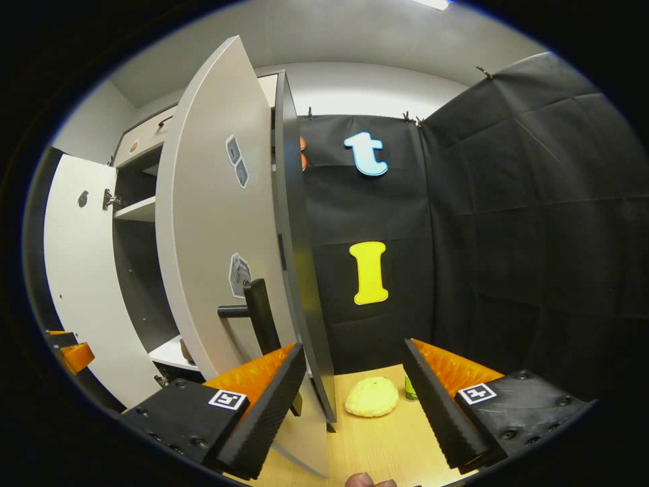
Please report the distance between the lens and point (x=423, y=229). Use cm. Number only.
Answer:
97.0
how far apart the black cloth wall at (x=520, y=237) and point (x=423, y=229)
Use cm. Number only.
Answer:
51.5
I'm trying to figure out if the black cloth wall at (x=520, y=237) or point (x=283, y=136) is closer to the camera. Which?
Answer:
point (x=283, y=136)
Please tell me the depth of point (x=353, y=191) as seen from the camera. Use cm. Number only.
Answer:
95.9
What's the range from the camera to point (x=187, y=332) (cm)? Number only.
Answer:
10.0
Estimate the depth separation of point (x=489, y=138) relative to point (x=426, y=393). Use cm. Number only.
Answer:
45.2
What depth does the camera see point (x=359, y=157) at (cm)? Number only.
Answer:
95.8
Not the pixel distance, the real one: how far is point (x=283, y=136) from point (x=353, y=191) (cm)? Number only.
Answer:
65.3
